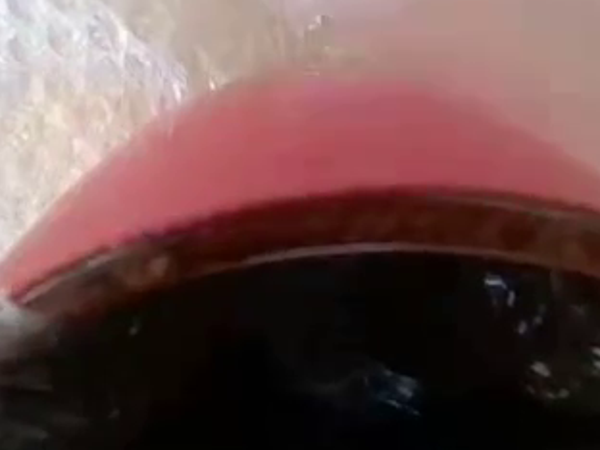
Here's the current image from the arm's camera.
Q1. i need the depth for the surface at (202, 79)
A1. Estimated at 136 mm.

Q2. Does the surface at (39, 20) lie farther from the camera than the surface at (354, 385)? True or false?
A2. true

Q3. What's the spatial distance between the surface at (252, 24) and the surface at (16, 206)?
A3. Best guess: 71 mm.

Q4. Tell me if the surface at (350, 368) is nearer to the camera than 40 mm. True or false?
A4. false

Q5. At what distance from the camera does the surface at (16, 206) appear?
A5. It's 146 mm away.

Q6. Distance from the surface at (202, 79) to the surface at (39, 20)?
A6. Around 39 mm, point to point.

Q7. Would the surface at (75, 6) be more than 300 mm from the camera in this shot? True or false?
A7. false

